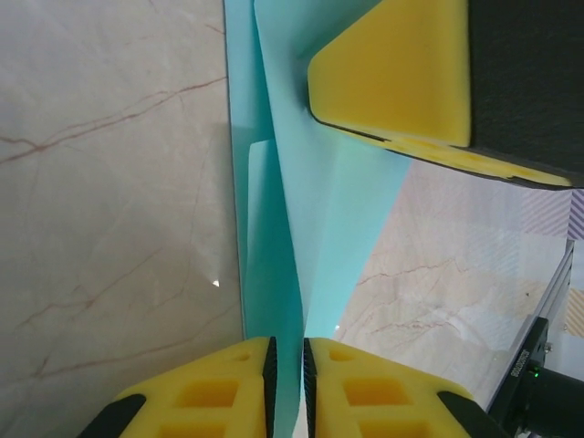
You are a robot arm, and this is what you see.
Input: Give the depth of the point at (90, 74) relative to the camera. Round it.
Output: About 6 cm
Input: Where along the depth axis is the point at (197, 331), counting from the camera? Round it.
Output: About 9 cm
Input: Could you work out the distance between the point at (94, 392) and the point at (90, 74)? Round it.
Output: About 6 cm
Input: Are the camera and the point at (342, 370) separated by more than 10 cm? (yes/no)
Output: No
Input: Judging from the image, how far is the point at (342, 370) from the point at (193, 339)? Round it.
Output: About 4 cm
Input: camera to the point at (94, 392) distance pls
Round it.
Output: About 7 cm
